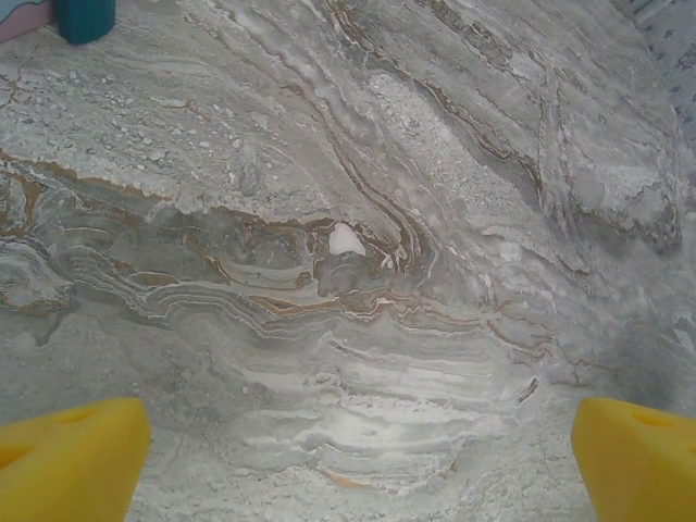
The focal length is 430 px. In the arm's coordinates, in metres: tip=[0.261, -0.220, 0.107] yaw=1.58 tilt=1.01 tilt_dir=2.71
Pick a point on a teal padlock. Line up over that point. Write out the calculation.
Teal padlock: pixel (86, 16)
Spot straight below the gripper: (220, 431)
Gap right in the picture ≈ -0.083 m
Gap up in the picture ≈ 0.157 m
Picture right, in the arm's axes = (cos(yaw), sin(yaw)) = (cos(1.58), sin(1.58)) = (-0.009, 1.000)
Picture up, in the arm's axes = (-sin(yaw), cos(yaw)) = (-1.000, -0.009)
Move = gap right × picture right + gap up × picture up = -0.083 × (-0.009, 1.000) + 0.157 × (-1.000, -0.009) = (-0.156, -0.084) m
Goal = tip + move = (0.261, -0.220) + (-0.156, -0.084) = (0.105, -0.304) m
Distance to move = √((-0.156)² + (-0.084)²) = 0.177 m
Lined up already (within 0.02 m)? 0.177 ≥ 0.02, so no
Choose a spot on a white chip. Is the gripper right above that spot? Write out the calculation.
White chip: pixel (346, 240)
Spot straight below the gripper: (220, 431)
Gap right in the picture ≈ 0.053 m
Gap up in the picture ≈ 0.095 m
Picture right, in the arm's axes = (cos(yaw), sin(yaw)) = (cos(1.58), sin(1.58)) = (-0.009, 1.000)
Picture up, in the arm's axes = (-sin(yaw), cos(yaw)) = (-1.000, -0.009)
Move = gap right × picture right + gap up × picture up = 0.053 × (-0.009, 1.000) + 0.095 × (-1.000, -0.009) = (-0.095, 0.052) m
Goal = tip + move = (0.261, -0.220) + (-0.095, 0.052) = (0.166, -0.168) m
Distance to move = √((-0.095)² + 0.052²) = 0.108 m
Lined up (within 0.02 m)? 0.108 ≥ 0.02, so no
